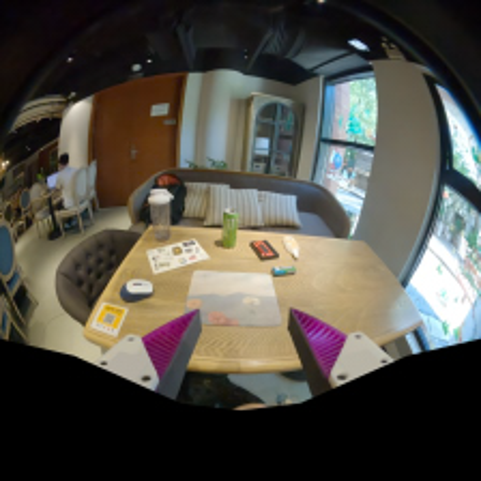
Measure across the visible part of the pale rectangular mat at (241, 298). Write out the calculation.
Physical size ≈ 25.8 cm
Opposite edges: (187, 298), (275, 298)
Size in the image = 275 - 187 = 88 px
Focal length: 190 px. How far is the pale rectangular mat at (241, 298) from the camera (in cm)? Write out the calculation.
Distance = focal length × physical size / size in the image = 190 × 25.8 / 88 = 55.7 cm
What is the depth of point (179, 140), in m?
2.65
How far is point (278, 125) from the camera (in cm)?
241.9
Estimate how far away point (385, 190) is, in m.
1.11
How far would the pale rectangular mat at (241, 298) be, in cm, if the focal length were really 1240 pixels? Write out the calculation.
Distance = focal length × physical size / size in the image = 1240 × 25.8 / 88 = 363.5 cm
